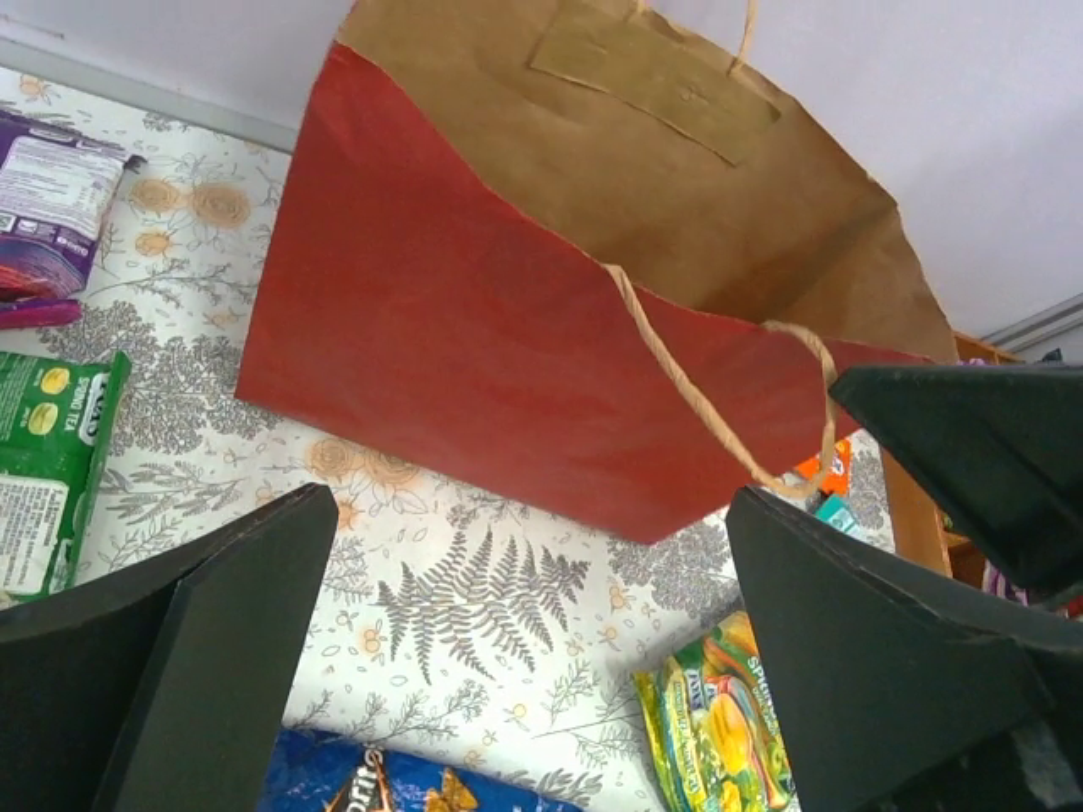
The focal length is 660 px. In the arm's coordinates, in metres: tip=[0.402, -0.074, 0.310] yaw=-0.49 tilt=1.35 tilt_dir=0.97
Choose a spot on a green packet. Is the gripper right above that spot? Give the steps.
Green packet: pixel (58, 405)
Where the gripper would land: (314, 637)
Error right in the image ≈ -0.156 m
Error up in the image ≈ 0.110 m
Image right, in the arm's axes = (cos(yaw), sin(yaw)) = (cos(-0.49), sin(-0.49)) = (0.882, -0.471)
Image up, in the arm's axes = (-sin(yaw), cos(yaw)) = (0.471, 0.882)
Move = error right × image right + error up × image up = -0.156 × (0.882, -0.471) + 0.110 × (0.471, 0.882) = (-0.086, 0.170) m
Goal = tip + move = (0.402, -0.074) + (-0.086, 0.170) = (0.316, 0.096) m
Distance to move = √((-0.086)² + 0.170²) = 0.191 m
Lined up (within 0.02 m)? 0.191 ≥ 0.02, so no
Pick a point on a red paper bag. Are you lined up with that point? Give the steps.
Red paper bag: pixel (498, 148)
Where the gripper would land: (314, 637)
Error right in the image ≈ 0.043 m
Error up in the image ≈ 0.269 m
Image right, in the arm's axes = (cos(yaw), sin(yaw)) = (cos(-0.49), sin(-0.49)) = (0.882, -0.471)
Image up, in the arm's axes = (-sin(yaw), cos(yaw)) = (0.471, 0.882)
Move = error right × image right + error up × image up = 0.043 × (0.882, -0.471) + 0.269 × (0.471, 0.882) = (0.165, 0.217) m
Goal = tip + move = (0.402, -0.074) + (0.165, 0.217) = (0.567, 0.143) m
Distance to move = √(0.165² + 0.217²) = 0.273 m
Lined up (within 0.02 m)? 0.273 ≥ 0.02, so no
